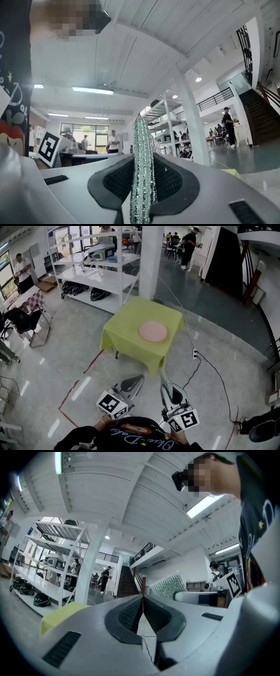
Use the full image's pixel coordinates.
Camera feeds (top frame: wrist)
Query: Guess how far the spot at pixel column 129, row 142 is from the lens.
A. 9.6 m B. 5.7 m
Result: B
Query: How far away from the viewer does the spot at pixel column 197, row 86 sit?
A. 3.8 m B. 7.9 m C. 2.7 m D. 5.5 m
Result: D
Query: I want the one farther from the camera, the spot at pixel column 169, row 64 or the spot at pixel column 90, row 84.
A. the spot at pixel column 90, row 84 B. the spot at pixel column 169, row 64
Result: A
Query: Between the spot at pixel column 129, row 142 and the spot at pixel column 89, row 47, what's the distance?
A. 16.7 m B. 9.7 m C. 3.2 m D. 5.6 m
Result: D
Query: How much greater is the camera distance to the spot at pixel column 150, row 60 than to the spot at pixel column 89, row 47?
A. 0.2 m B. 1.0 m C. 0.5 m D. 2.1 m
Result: C
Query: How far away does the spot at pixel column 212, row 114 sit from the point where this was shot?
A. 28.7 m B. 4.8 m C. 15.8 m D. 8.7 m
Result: B
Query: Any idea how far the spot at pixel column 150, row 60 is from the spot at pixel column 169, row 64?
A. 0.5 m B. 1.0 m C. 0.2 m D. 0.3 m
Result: A
